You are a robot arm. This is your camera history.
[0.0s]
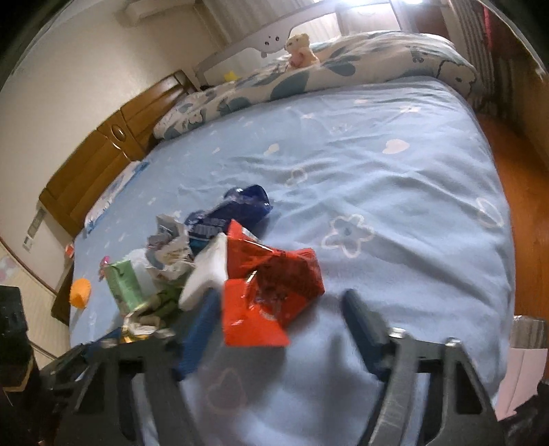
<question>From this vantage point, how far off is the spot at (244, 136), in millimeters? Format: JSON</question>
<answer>{"value_mm": 526}</answer>
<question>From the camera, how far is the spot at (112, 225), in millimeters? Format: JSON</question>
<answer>{"value_mm": 680}</answer>
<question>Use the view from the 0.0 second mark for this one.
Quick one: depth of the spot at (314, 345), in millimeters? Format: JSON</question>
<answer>{"value_mm": 114}</answer>
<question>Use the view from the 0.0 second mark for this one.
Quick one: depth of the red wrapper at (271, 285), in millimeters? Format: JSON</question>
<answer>{"value_mm": 123}</answer>
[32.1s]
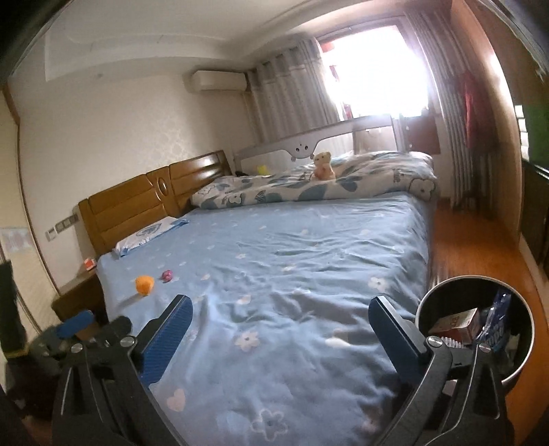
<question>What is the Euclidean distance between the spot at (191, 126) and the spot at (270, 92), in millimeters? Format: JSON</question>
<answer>{"value_mm": 1106}</answer>
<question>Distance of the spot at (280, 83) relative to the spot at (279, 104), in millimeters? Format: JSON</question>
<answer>{"value_mm": 288}</answer>
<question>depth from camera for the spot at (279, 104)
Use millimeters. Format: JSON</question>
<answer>{"value_mm": 2305}</answer>
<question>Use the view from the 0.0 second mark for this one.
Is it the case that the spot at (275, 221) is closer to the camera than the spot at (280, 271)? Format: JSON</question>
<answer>{"value": false}</answer>
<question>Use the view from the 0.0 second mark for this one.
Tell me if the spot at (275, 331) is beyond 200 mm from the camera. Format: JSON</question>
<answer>{"value": false}</answer>
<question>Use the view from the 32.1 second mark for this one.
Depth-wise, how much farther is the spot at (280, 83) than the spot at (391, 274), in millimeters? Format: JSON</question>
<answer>{"value_mm": 1749}</answer>
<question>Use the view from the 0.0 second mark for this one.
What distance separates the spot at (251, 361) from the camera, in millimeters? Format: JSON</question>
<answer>{"value_mm": 123}</answer>
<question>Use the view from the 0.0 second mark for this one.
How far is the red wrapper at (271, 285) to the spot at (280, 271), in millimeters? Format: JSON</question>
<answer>{"value_mm": 10}</answer>
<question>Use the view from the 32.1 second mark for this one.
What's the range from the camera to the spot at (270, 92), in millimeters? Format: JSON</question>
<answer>{"value_mm": 2266}</answer>
